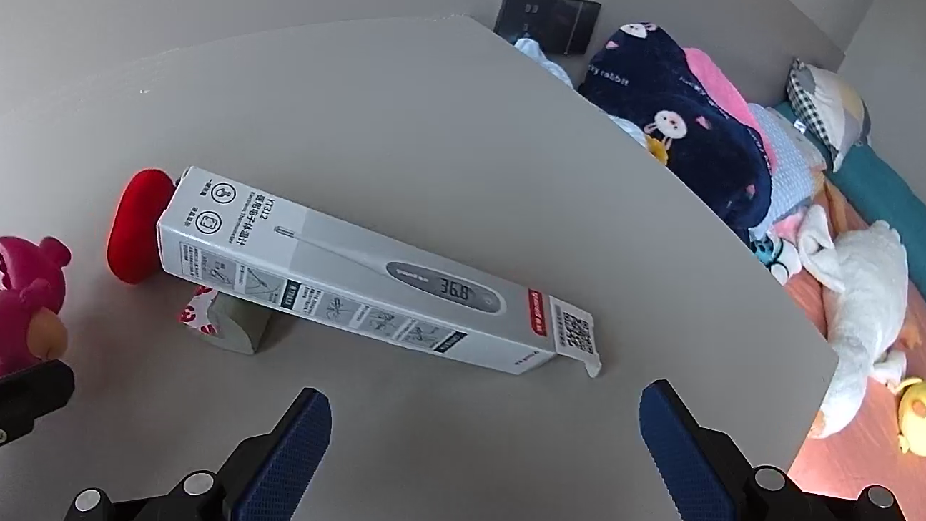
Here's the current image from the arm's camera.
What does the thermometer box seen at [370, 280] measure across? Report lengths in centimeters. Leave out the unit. 3.4
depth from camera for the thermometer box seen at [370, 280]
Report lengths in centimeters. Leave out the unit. 13.2
